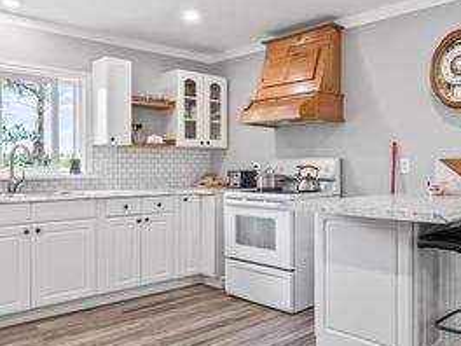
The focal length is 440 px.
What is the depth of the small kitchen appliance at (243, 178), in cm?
447.3
